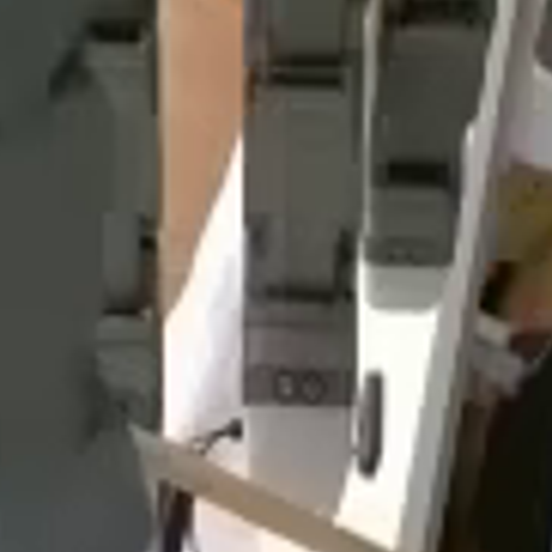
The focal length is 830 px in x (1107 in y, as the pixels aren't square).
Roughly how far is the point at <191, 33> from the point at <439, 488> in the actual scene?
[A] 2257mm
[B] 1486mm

[A] 2257mm

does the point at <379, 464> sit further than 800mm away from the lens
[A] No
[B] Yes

[A] No

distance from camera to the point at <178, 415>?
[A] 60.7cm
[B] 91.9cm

[B] 91.9cm

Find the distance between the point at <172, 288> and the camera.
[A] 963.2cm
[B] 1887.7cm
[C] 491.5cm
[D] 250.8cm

[D] 250.8cm

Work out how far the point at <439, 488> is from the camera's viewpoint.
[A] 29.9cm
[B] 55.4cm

[B] 55.4cm

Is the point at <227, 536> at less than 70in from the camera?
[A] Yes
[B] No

[A] Yes

